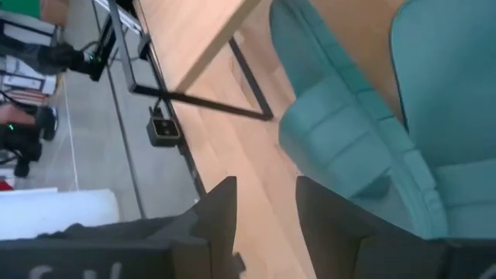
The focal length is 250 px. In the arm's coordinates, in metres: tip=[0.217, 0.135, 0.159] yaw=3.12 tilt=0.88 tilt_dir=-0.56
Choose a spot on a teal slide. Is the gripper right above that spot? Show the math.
Teal slide: pixel (364, 147)
Going straight down, the gripper lands at: (344, 175)
Gap right in the picture ~ 0.011 m
Gap up in the picture ~ 0.017 m
Picture right, in the arm's axes = (cos(yaw), sin(yaw)) = (cos(3.12), sin(3.12)) = (-1.000, 0.022)
Picture up, in the arm's axes = (-sin(yaw), cos(yaw)) = (-0.022, -1.000)
Move = gap right * picture right + gap up * picture up = 0.011 * (-1.000, 0.022) + 0.017 * (-0.022, -1.000) = (-0.011, -0.017) m
Goal = tip + move = (0.217, 0.135) + (-0.011, -0.017) = (0.206, 0.118) m
Length of the move = sqrt((-0.011)**2 + (-0.017)**2) = 0.02025 m
Lined up (within 0.02 m)? 0.02025 >= 0.02, so no
